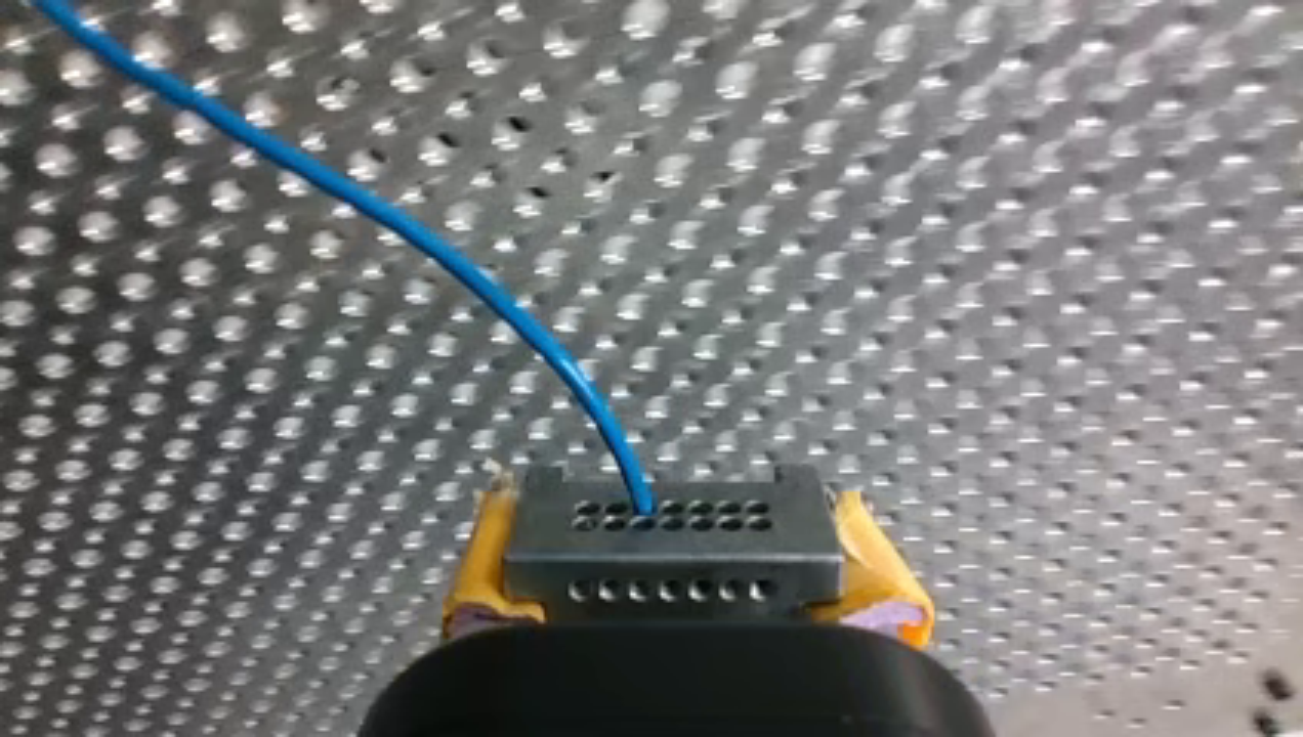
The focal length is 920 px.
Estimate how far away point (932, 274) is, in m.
0.276
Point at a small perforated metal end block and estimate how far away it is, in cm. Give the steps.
Position in the image: (729, 557)
Edges: (511, 543), (837, 543)
Size in pixels = 837 - 511 = 326 px
Actual size ≈ 3.9 cm
Depth = focal length · actual size / size in pixels = 920 · 3.9 / 326 = 11.0 cm
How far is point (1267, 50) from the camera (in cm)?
23.4
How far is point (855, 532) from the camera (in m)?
0.123
